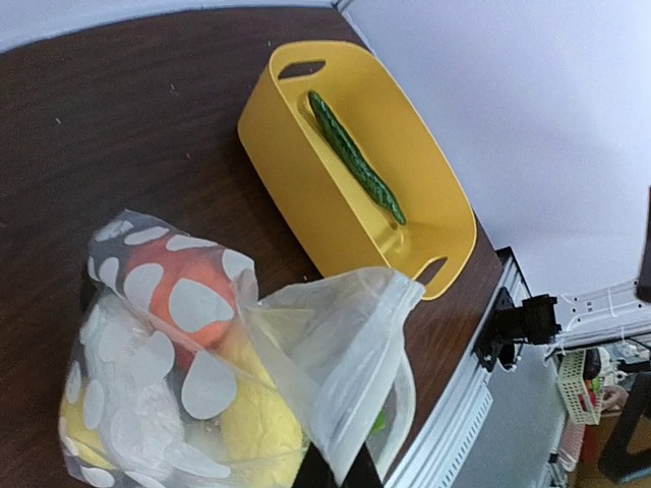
Question: Could you estimate how far the point at column 378, row 155 is from the camera?
A. 124 mm B. 246 mm C. 976 mm D. 490 mm
Answer: D

Question: The point at column 440, row 139 and the point at column 459, row 234: distance?
A. 678 mm B. 364 mm C. 195 mm
Answer: B

Question: In this picture, how far from the camera is the point at column 124, row 127?
A. 170 mm B. 303 mm C. 95 mm
Answer: B

Question: Pick the farther one: the point at column 381, row 114 or the point at column 440, row 139.
A. the point at column 381, row 114 B. the point at column 440, row 139
Answer: B

Question: what depth is the point at column 459, row 234 at
A. 94 mm B. 203 mm C. 442 mm
Answer: C

Question: Is the point at column 194, row 98 nearer than 700 mm to the camera or not?
A. No B. Yes
Answer: B

Question: Estimate depth: the point at column 441, row 349.
A. 506 mm B. 270 mm C. 951 mm
Answer: A

Question: How far off is the point at column 441, row 349 from the point at column 124, row 127?
A. 527 mm B. 284 mm
Answer: A

